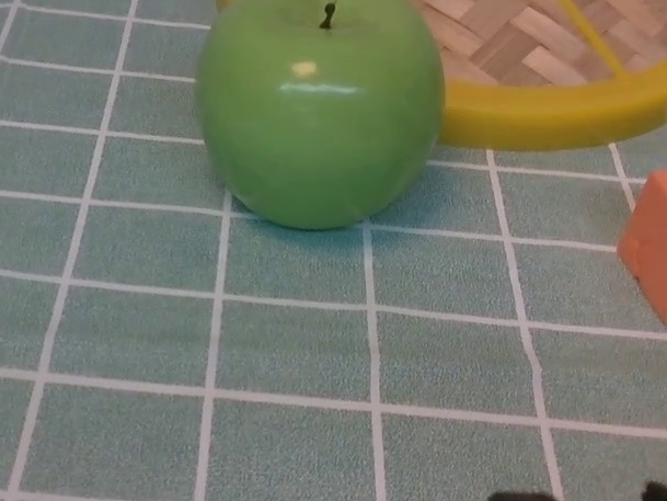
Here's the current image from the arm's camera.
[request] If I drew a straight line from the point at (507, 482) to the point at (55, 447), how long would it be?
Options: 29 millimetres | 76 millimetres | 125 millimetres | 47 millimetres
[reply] 125 millimetres
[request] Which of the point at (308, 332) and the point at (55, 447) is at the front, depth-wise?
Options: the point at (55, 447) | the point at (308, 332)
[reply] the point at (55, 447)
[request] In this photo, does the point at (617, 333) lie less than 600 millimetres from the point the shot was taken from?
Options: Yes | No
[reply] Yes
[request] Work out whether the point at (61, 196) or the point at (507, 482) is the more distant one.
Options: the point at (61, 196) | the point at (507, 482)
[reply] the point at (61, 196)
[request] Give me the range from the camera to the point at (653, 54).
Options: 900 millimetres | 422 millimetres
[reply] 422 millimetres
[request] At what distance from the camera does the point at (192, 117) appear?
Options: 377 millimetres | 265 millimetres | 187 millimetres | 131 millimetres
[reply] 377 millimetres
